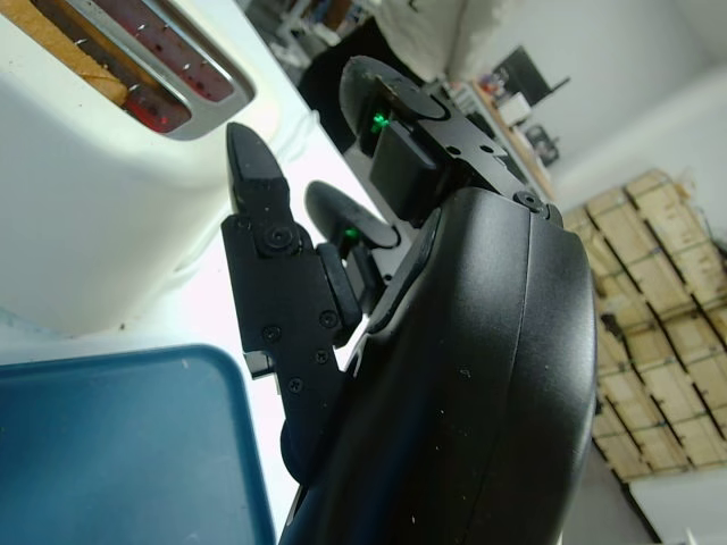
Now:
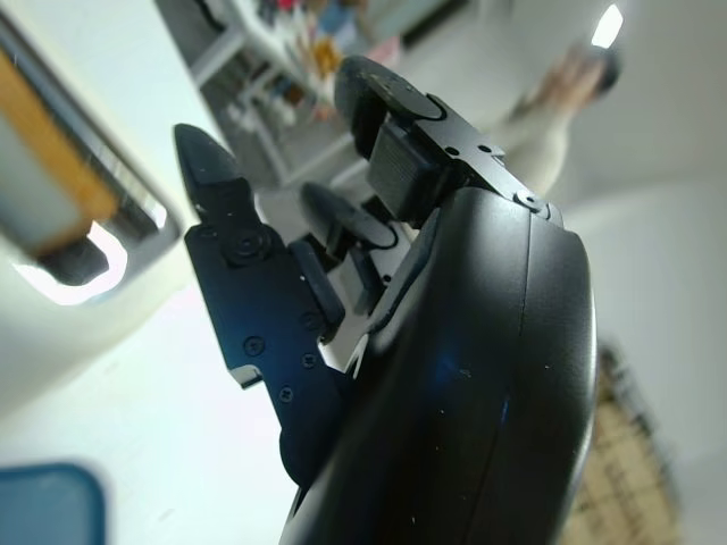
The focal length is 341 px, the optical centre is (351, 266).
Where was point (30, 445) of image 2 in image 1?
[165, 335]
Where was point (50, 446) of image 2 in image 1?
[183, 336]
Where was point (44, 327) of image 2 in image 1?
[133, 164]
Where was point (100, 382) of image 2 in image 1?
[214, 282]
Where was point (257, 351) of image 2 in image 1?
on the gripper
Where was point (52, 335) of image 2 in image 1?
[144, 175]
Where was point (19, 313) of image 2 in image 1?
[103, 147]
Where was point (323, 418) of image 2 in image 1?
on the gripper
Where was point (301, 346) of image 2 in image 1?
on the gripper
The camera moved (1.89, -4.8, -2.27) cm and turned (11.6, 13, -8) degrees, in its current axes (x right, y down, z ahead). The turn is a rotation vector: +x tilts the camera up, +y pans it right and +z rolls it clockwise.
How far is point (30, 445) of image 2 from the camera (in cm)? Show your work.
Same point in image 1: (165, 335)
Lens distortion: too large to triangulate
Depth by eye ≈ 22.6 cm
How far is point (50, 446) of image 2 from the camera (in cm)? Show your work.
Same point in image 1: (183, 336)
Lens distortion: too large to triangulate
Depth by eye ≈ 23.6 cm
